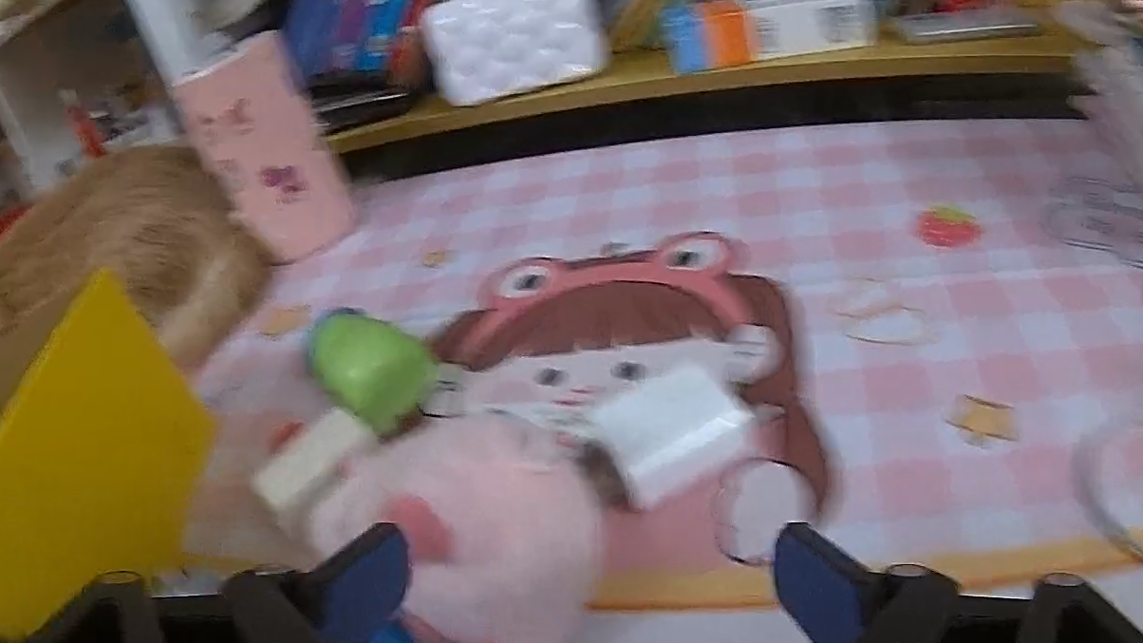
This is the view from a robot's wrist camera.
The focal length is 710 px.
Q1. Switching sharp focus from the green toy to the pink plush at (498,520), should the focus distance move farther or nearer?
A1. Nearer

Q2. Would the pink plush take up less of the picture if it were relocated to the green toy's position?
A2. Yes

